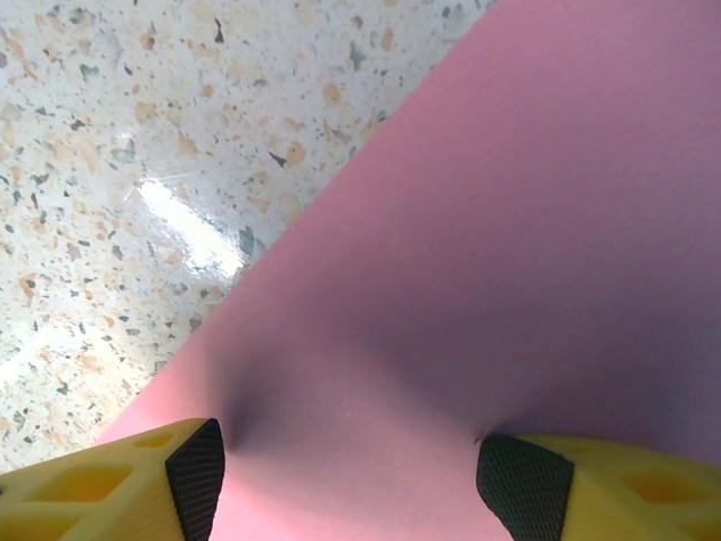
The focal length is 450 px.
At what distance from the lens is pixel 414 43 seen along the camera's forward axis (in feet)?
0.219

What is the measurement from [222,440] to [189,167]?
5.7 cm

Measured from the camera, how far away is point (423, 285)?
0.257 feet

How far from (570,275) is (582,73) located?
0.101 ft

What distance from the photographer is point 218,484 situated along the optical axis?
0.297 ft

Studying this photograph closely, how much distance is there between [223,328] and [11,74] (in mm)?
59

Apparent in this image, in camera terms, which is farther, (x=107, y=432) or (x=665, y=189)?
(x=107, y=432)

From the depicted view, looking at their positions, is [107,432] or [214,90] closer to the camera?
[214,90]

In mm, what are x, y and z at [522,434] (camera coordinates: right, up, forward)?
(31, -32, 85)

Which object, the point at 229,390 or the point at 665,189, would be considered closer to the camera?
the point at 665,189

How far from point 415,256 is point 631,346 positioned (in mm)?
40

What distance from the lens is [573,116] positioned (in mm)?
66

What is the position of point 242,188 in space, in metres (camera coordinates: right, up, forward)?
(-0.021, 0.014, 0.079)

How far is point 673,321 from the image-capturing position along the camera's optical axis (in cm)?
7.3

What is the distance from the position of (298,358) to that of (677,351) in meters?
0.067

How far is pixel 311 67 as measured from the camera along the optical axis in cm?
7.0

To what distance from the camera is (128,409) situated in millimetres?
100

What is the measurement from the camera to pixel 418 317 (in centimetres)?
8.0

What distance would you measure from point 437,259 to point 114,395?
7.8 cm

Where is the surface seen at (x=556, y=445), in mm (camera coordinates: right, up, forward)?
(34, -30, 76)

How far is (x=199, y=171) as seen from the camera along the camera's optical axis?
7.9cm
